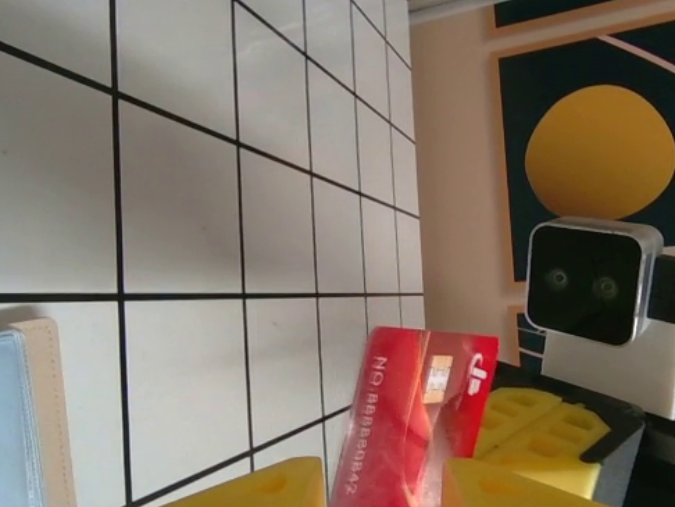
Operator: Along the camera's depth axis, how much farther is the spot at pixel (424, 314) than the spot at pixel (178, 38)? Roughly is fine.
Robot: 0.42 metres
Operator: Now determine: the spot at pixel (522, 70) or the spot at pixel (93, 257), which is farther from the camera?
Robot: the spot at pixel (522, 70)
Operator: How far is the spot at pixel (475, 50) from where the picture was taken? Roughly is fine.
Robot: 0.77 metres
